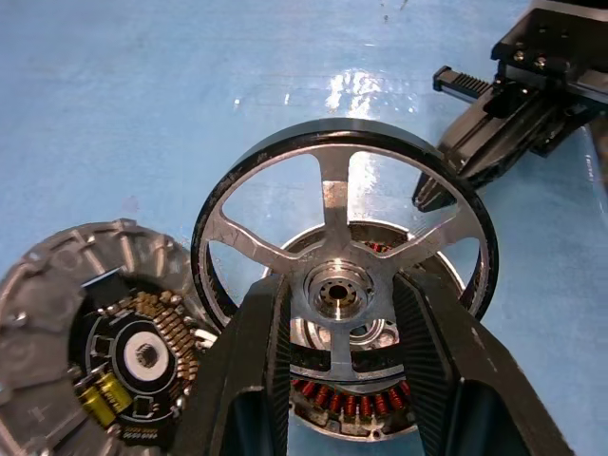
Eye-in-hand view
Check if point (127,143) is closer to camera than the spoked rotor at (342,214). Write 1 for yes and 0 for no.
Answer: 0
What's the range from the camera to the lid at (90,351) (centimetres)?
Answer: 10.2
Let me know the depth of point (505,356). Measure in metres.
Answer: 0.065
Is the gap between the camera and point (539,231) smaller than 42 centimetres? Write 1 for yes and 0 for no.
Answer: 1
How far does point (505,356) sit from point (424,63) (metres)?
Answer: 0.301
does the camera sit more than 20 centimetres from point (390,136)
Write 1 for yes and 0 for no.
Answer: 0
